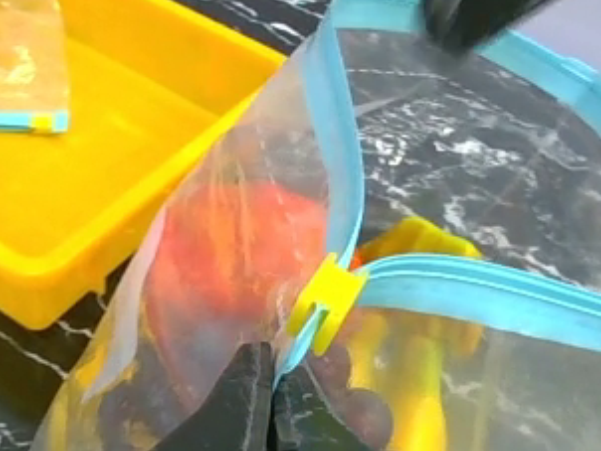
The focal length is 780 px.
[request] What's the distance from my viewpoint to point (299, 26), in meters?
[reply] ~0.670 meters
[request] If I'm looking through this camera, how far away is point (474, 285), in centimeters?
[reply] ~15.2 centimeters
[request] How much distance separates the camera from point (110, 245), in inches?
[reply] ~15.1 inches
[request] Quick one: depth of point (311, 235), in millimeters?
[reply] ~147 millimeters
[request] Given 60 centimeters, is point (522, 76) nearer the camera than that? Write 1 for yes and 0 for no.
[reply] 1
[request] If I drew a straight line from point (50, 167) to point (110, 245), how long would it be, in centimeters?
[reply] ~11.9 centimeters
